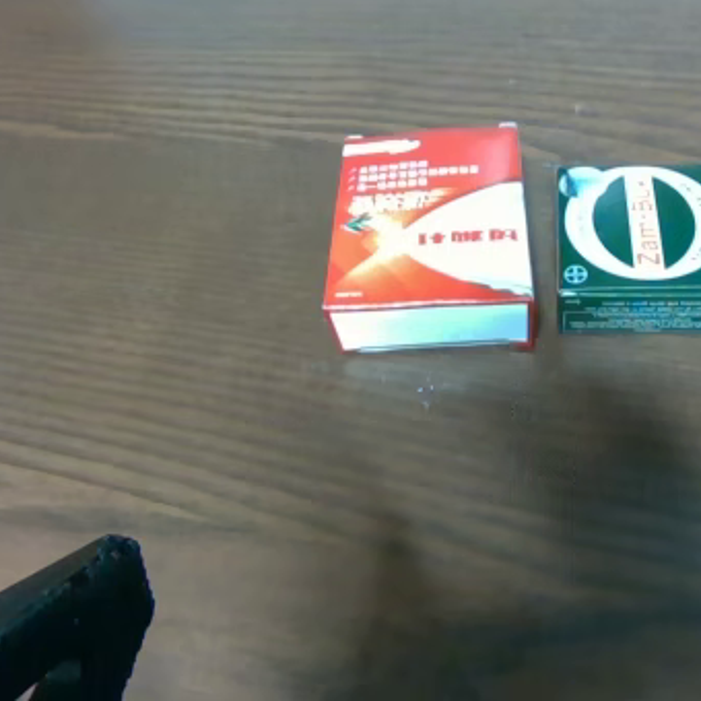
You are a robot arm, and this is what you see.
the red box at x=431, y=287 width, estimated:
2.7 inches
camera depth of the green box at x=652, y=260:
8.9 inches
the red box at x=431, y=287 depth estimate:
8.9 inches
the green box at x=652, y=260 to the red box at x=431, y=287 straight line:
3.0 inches
